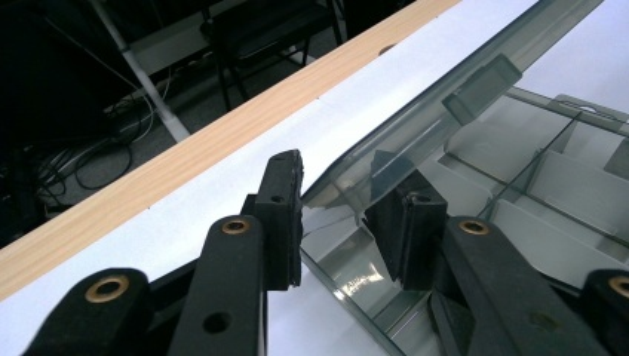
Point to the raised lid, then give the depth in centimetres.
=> <445, 95>, 8.8 cm
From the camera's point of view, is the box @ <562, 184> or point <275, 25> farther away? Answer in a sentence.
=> Of point <275, 25> and the box @ <562, 184>, the one farther from the camera is point <275, 25>.
